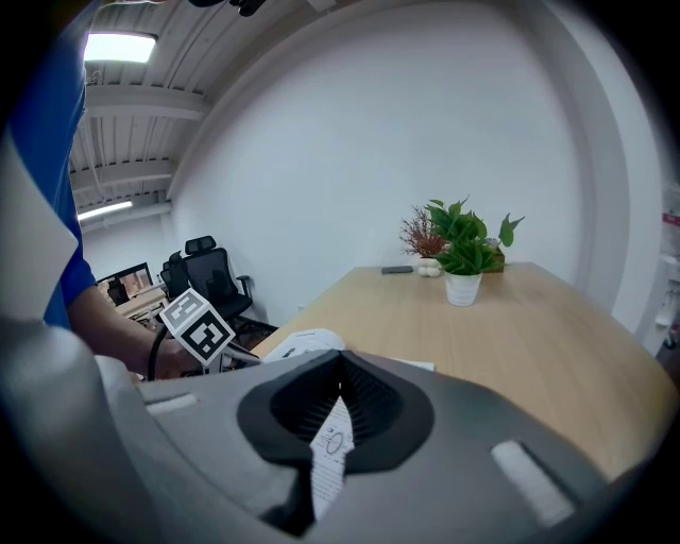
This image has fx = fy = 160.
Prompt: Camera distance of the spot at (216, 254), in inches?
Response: 58.9 inches

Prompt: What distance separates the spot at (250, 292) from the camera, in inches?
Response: 62.5 inches

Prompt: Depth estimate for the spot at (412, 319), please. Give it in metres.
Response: 0.384 metres

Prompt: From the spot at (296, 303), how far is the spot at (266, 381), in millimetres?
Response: 1316 millimetres

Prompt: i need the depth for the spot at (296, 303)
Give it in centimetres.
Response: 131.2 centimetres

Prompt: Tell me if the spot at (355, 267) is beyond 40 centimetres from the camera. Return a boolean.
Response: true

